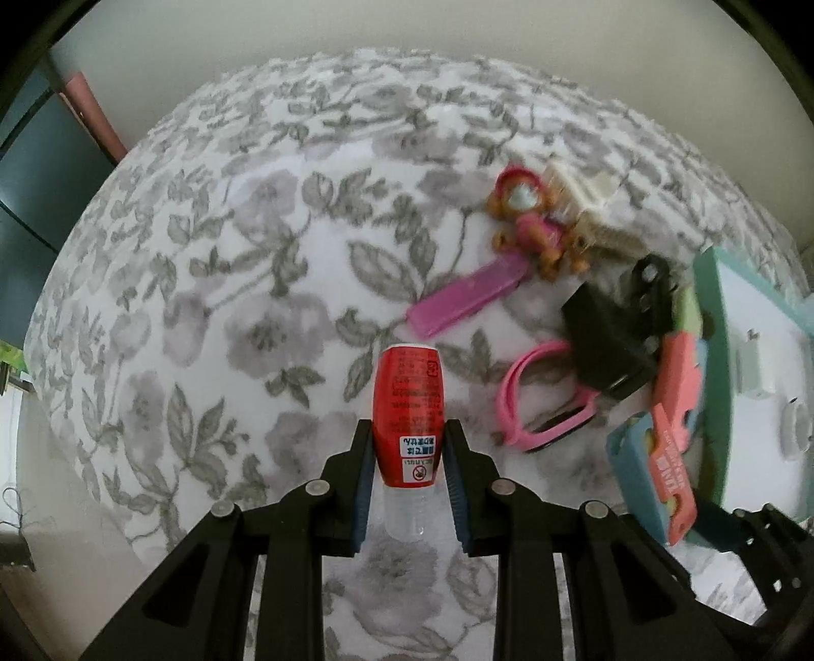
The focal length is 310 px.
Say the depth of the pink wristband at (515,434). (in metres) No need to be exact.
0.14 metres
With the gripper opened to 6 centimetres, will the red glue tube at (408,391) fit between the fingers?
yes
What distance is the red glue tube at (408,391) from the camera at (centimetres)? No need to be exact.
11 centimetres
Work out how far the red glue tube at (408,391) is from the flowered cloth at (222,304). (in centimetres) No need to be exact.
16 centimetres
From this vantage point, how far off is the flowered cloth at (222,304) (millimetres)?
190 millimetres
